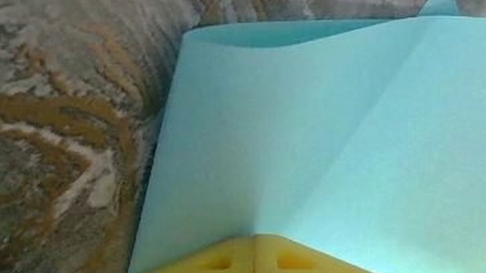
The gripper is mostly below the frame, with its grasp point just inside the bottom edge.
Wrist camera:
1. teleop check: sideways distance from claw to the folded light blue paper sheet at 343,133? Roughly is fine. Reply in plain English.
Should be 2 cm right.
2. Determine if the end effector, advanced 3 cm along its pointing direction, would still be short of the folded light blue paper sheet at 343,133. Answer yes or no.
no
